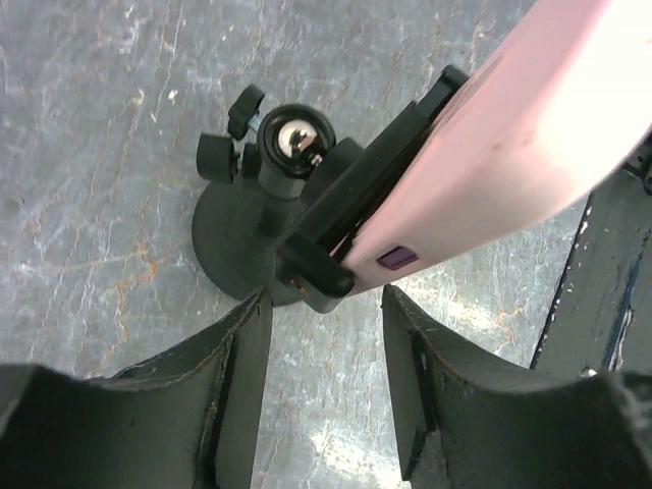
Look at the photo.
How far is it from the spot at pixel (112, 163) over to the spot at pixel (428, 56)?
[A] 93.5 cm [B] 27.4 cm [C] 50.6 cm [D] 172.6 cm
B
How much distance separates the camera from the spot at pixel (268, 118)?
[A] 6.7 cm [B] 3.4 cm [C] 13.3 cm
C
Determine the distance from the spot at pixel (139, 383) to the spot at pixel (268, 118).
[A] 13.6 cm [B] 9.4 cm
B
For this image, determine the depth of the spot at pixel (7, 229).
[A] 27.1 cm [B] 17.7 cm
A
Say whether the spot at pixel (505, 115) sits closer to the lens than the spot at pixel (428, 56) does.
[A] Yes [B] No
A
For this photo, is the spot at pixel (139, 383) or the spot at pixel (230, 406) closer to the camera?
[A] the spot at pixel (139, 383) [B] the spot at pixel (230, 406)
A
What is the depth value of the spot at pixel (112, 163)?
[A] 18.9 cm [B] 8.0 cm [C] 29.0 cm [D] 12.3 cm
C
